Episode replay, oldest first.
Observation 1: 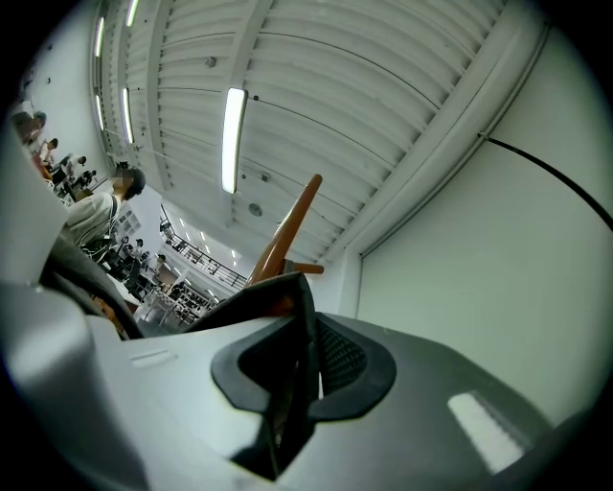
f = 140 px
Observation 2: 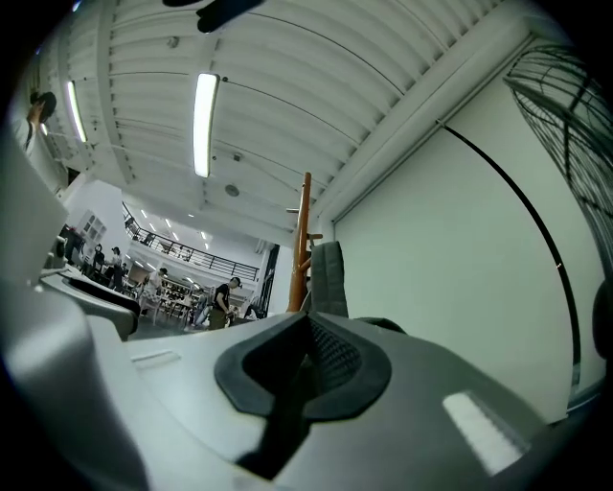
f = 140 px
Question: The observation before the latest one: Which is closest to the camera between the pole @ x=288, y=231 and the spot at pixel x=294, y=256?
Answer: the pole @ x=288, y=231

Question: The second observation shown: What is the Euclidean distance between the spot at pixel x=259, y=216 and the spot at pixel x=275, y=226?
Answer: 1.4 feet

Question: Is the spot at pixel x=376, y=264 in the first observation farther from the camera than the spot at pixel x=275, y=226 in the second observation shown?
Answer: no

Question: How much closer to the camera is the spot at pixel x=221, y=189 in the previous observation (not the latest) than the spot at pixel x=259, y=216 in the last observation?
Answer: 1.9 feet

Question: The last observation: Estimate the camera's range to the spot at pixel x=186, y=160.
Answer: 5.3 feet

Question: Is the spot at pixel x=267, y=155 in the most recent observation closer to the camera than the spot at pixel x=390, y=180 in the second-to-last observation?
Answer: no

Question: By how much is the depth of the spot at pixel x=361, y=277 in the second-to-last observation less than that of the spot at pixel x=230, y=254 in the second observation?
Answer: 12.2 feet

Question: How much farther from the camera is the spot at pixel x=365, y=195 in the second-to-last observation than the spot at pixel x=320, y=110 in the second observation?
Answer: 1.4 feet

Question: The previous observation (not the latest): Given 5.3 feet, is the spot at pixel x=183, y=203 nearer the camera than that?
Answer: no

